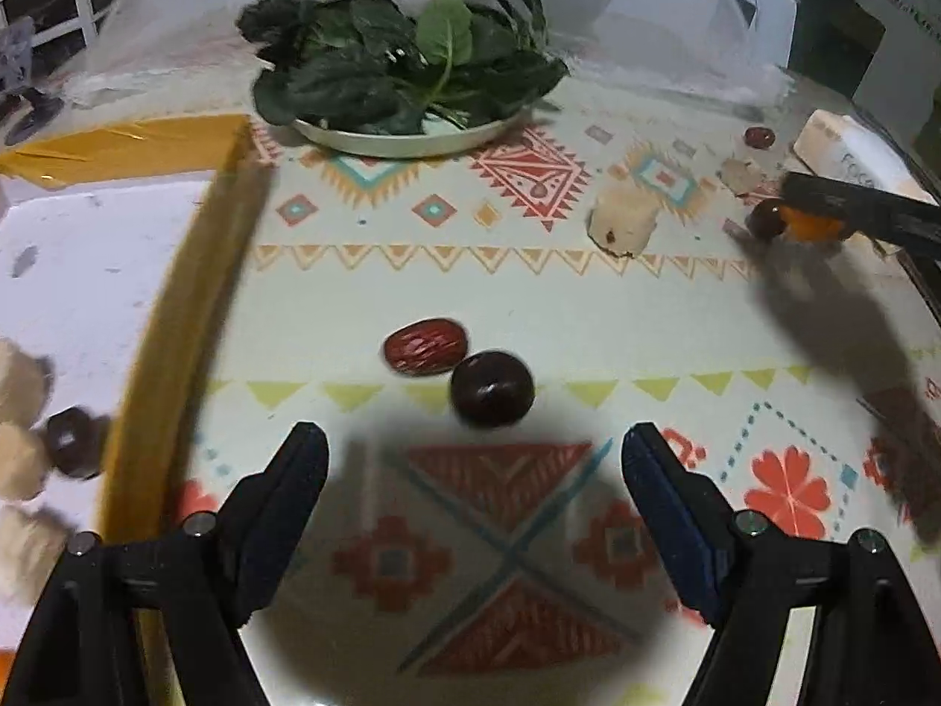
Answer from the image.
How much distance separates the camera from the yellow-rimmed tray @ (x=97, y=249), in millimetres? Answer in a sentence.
The depth of the yellow-rimmed tray @ (x=97, y=249) is 180 millimetres.

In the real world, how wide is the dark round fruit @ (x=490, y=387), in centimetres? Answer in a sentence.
The estimated width of the dark round fruit @ (x=490, y=387) is 2.8 centimetres.

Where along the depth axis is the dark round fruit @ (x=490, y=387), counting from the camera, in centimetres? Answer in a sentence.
The range from the camera to the dark round fruit @ (x=490, y=387) is 14.7 centimetres.

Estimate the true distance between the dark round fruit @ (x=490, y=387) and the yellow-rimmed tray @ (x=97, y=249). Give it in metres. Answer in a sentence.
distance from the dark round fruit @ (x=490, y=387) to the yellow-rimmed tray @ (x=97, y=249) is roughly 0.215 metres

